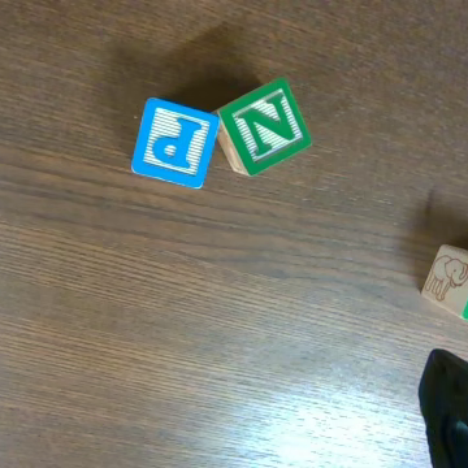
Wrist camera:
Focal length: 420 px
The blue-faced cube at (178, 129): how wide? -> 2.9 centimeters
